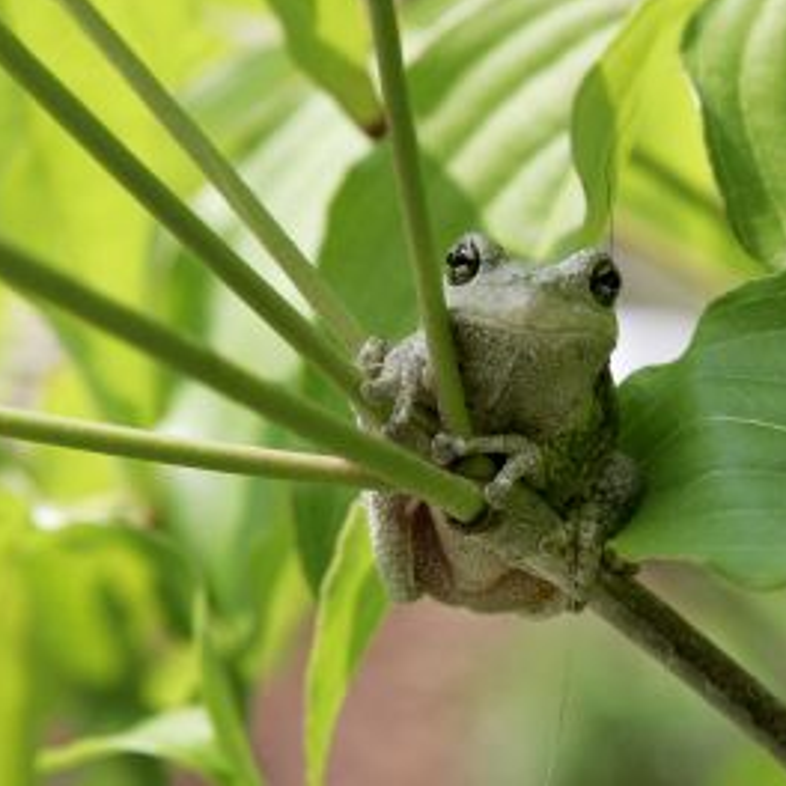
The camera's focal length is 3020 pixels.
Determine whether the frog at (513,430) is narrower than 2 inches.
yes
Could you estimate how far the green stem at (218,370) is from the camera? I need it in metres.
Its depth is about 0.253 metres.
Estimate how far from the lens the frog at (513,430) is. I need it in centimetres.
Looks like 32.0 centimetres.
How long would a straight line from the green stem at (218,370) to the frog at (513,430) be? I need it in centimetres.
About 7.2 centimetres.
